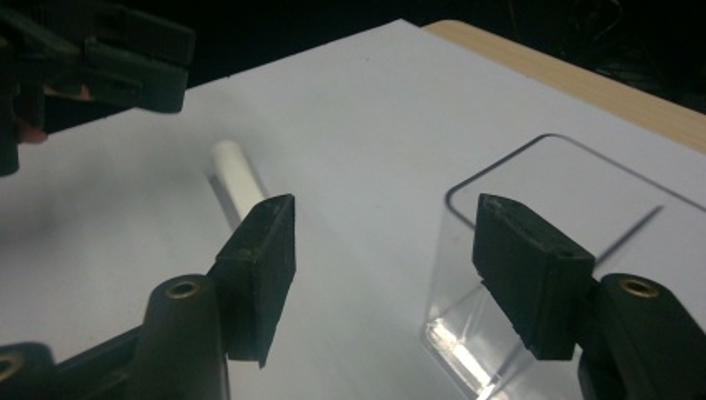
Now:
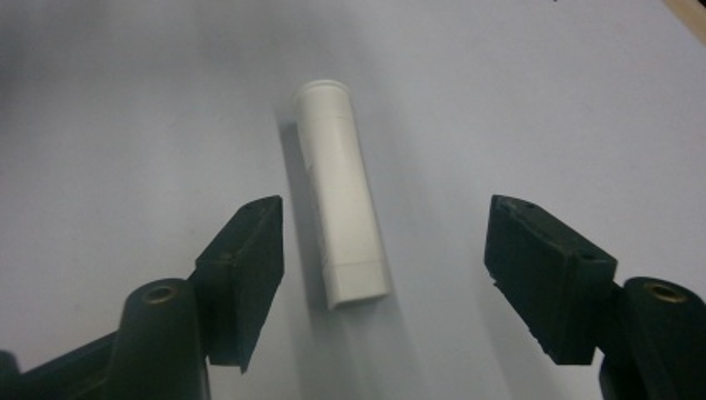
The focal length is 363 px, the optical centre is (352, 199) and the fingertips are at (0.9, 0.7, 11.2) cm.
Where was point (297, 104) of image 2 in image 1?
[211, 158]
